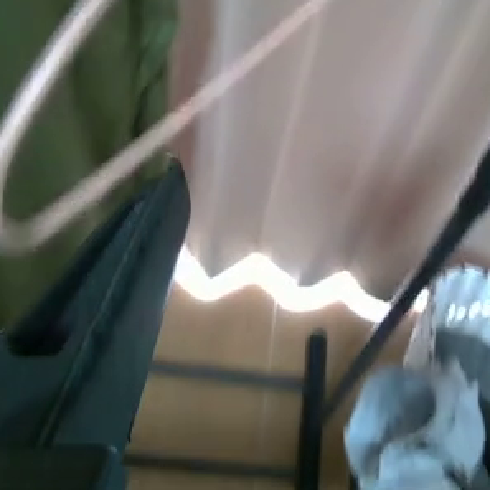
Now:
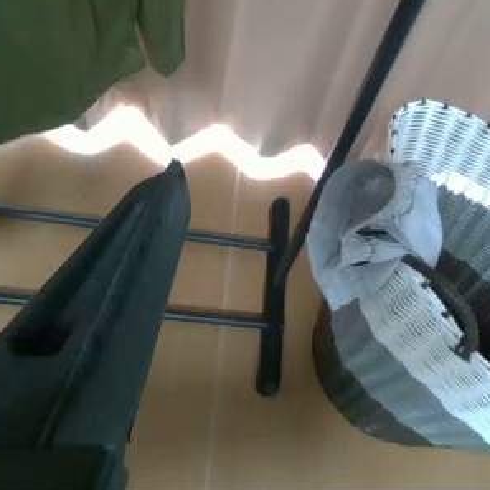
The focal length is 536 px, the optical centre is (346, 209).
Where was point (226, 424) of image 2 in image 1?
out of view
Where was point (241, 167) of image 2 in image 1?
[279, 299]
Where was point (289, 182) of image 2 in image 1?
[327, 313]
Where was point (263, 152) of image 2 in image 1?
[301, 283]
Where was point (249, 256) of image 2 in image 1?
[286, 401]
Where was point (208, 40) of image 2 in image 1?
[253, 186]
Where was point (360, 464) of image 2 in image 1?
out of view
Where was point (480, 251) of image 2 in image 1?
out of view
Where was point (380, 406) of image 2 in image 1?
out of view
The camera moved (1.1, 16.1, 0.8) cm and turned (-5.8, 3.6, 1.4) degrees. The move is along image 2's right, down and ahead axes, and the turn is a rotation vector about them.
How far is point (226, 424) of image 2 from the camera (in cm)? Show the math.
Same point in image 1: out of view, so can't triangulate
Estimated depth ≈ 83.3 cm
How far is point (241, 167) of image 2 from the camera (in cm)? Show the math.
Same point in image 1: (279, 299)
Lens distortion: small
Corrected for the turn = (279, 299) rotated by (5.8, -3.6, -1.4) degrees = (247, 247)
Parallax in y = 247 - 167 = 80 px
Pixels from centre = 247 - 209 = 38 px
Depth = (focal length · move down - pixels from centre · move ahead) / parallax = (536 · 16.1 - 38 · 0.8) / 80 = (8629.6 - 30.4) / 80 = 8599.2 / 80 = 107.5 cm
